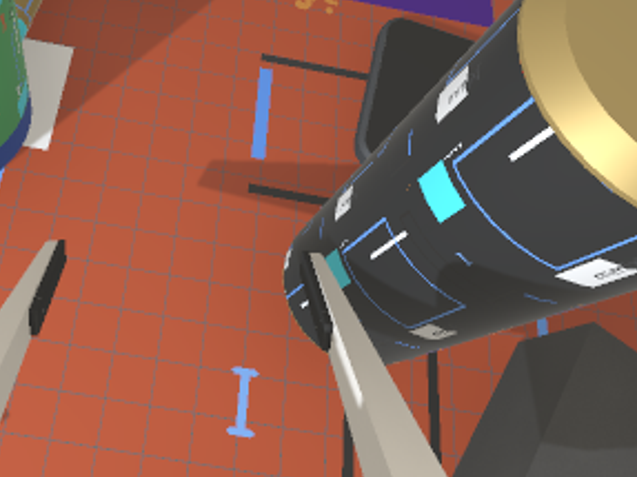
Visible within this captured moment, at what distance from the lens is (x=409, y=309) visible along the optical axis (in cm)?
15.4

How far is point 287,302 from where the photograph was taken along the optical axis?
0.683 ft

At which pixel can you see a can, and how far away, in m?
(593,151), 0.095 m

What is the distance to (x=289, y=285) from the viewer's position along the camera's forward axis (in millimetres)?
204

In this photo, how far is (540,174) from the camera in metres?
0.102

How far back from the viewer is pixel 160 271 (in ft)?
0.659

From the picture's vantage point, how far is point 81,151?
20.4cm

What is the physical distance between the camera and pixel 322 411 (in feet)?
0.673
